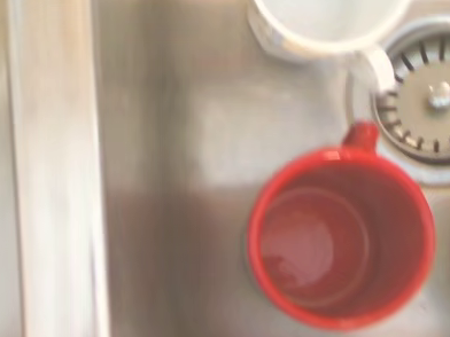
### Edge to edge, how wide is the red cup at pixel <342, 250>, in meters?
0.091 meters

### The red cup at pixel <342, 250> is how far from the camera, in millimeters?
420 millimeters

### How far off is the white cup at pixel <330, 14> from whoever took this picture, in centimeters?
40.0 centimeters

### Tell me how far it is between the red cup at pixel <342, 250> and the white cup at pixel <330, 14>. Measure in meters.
0.138 meters

